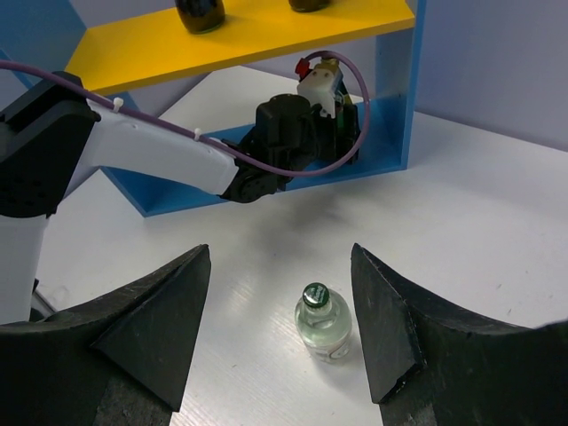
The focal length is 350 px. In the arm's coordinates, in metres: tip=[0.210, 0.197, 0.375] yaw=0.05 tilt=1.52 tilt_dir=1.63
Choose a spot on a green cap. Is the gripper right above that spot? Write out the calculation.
Green cap: at (316, 293)
Where the gripper would land: (346, 398)
Offset right in the picture ≈ -0.011 m
Offset up in the picture ≈ 0.071 m
Picture right, in the arm's axes = (cos(yaw), sin(yaw)) = (cos(0.05), sin(0.05)) = (0.999, 0.050)
Picture up, in the arm's axes = (-sin(yaw), cos(yaw)) = (-0.050, 0.999)
Move = offset right * picture right + offset up * picture up = -0.011 * (0.999, 0.050) + 0.071 * (-0.050, 0.999) = (-0.015, 0.070) m
Target = tip + move = (0.210, 0.197) + (-0.015, 0.070) = (0.195, 0.267) m
Distance to move = sqrt((-0.015)^2 + 0.070^2) = 0.072 m
Lined up (within 0.02 m)? 0.072 >= 0.02, so no
